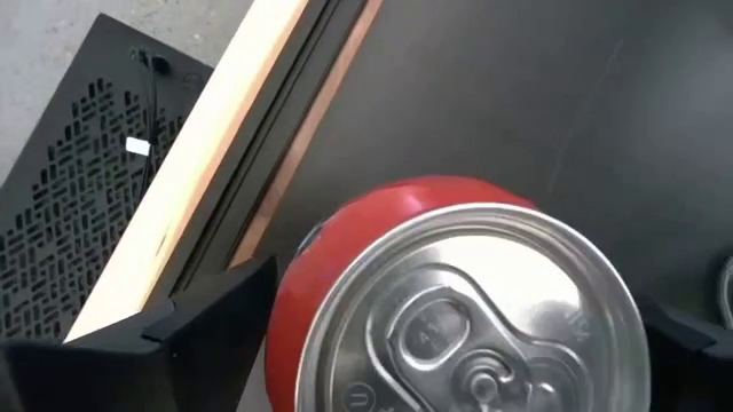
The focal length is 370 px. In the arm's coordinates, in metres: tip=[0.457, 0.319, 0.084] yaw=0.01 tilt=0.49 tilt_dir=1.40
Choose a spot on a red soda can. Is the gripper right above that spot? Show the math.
Red soda can: at (459, 285)
Spot straight below the gripper: (404, 274)
Offset right in the picture: about 0.003 m
Offset up in the picture: about -0.001 m
Picture right, in the arm's axes = (cos(yaw), sin(yaw)) = (cos(0.01), sin(0.01)) = (1.000, 0.010)
Picture up, in the arm's axes = (-sin(yaw), cos(yaw)) = (-0.010, 1.000)
Move = offset right * picture right + offset up * picture up = 0.003 * (1.000, 0.010) + (-0.001) * (-0.010, 1.000) = (0.003, -0.001) m
Target = tip + move = (0.457, 0.319) + (0.003, -0.001) = (0.460, 0.318) m
Distance to move = sqrt(0.003^2 + (-0.001)^2) = 0.003 m
Lined up (within 0.02 m)? 0.003 < 0.02, so yes
